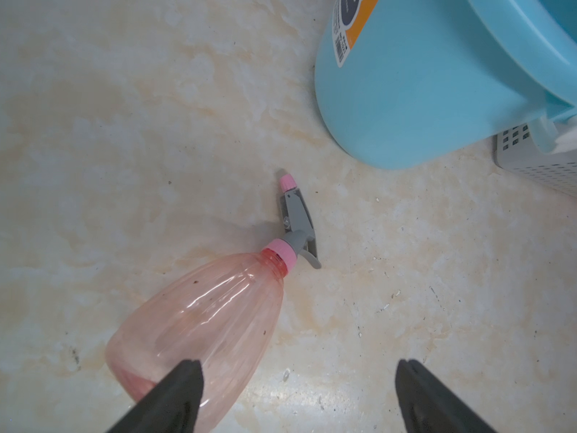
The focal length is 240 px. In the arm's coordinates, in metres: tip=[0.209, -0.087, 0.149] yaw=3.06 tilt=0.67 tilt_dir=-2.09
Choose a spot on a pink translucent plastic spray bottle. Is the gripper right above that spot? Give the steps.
Pink translucent plastic spray bottle: at (237, 310)
Where the gripper would land: (242, 303)
Gap right in the picture ≈ -0.011 m
Gap up in the picture ≈ 0.005 m (measured in the arm's xy plane; from this camera angle, the point appears below the landing spot)
Picture right, in the arm's axes = (cos(yaw), sin(yaw)) = (cos(3.06), sin(3.06)) = (-0.997, 0.082)
Picture up, in the arm's axes = (-sin(yaw), cos(yaw)) = (-0.082, -0.997)
Move = gap right × picture right + gap up × picture up = -0.011 × (-0.997, 0.082) + 0.005 × (-0.082, -0.997) = (0.011, -0.006) m
Target = tip + move = (0.209, -0.087) + (0.011, -0.006) = (0.220, -0.093) m
Distance to move = √(0.011² + (-0.006)²) = 0.013 m
Lined up (within 0.02 m)? 0.013 < 0.02, so yes
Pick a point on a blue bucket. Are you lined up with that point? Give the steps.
Blue bucket: at (434, 73)
Where the gripper would land: (242, 303)
Gap right in the picture ≈ 0.087 m
Gap up in the picture ≈ 0.138 m
Picture right, in the arm's axes = (cos(yaw), sin(yaw)) = (cos(3.06), sin(3.06)) = (-0.997, 0.082)
Picture up, in the arm's axes = (-sin(yaw), cos(yaw)) = (-0.082, -0.997)
Move = gap right × picture right + gap up × picture up = 0.087 × (-0.997, 0.082) + 0.138 × (-0.082, -0.997) = (-0.098, -0.130) m
Target = tip + move = (0.209, -0.087) + (-0.098, -0.130) = (0.111, -0.217) m
Distance to move = √((-0.098)² + (-0.130)²) = 0.163 m
Lined up (within 0.02 m)? 0.163 ≥ 0.02, so no
